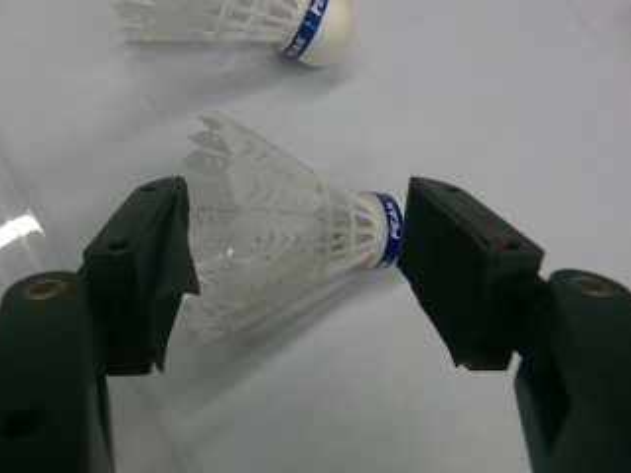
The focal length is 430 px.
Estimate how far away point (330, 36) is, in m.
0.150
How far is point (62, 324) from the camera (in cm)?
6.5
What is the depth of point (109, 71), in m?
0.159
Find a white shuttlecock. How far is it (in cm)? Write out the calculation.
Pixel: (306, 24)
Endpoints: (127, 33), (351, 33)
Apparent size = 351 - 127 = 224 px
True size ≈ 7.8 cm
Distance = focal length * true size / apparent size = 430 * 7.8 / 224 = 15.0 cm
